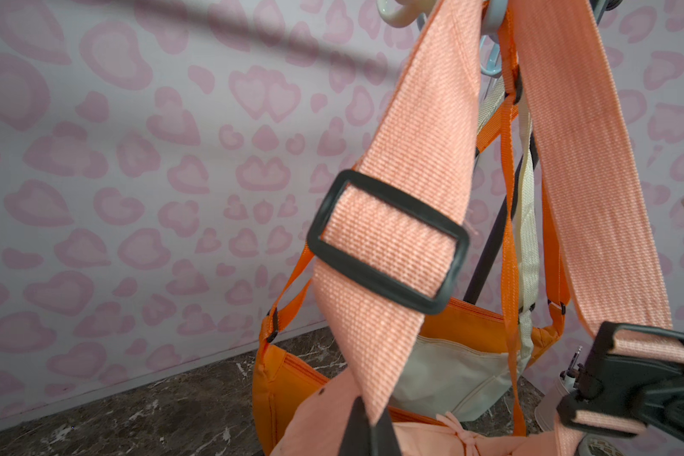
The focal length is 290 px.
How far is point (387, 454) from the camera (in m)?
0.068
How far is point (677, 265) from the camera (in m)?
0.556
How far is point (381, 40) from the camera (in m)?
0.563
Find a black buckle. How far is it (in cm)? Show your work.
Location: (350, 267)
Endpoints: (367, 288), (412, 196)
Size in pixels = sqrt((412 - 367)^2 + (288 - 196)^2) = 102 px
Real size ≈ 2.6 cm
Depth = focal length * real size / size in pixels = 290 * 2.6 / 102 = 7.4 cm
